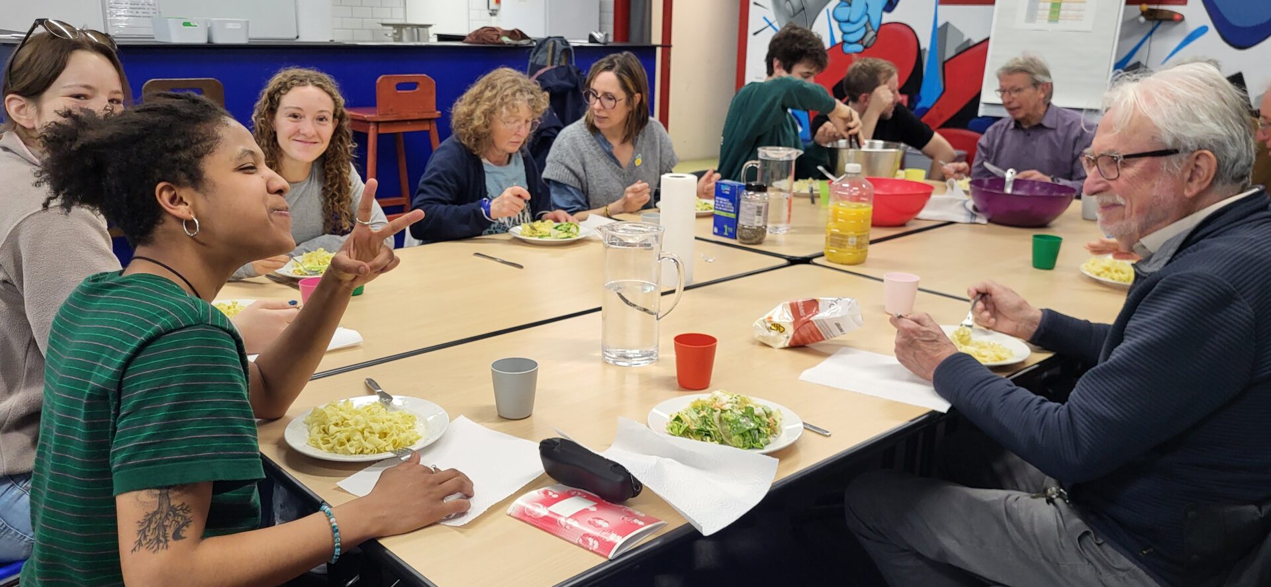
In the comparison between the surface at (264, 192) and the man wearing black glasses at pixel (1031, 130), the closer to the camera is the surface at (264, 192).
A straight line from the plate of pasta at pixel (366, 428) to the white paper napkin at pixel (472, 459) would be 0.17 m long.
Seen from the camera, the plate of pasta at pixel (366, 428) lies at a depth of 1.88 m.
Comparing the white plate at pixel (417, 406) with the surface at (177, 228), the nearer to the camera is the surface at (177, 228).
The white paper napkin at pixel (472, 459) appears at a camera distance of 1.86 m.
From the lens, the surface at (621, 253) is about 2.35 m away.
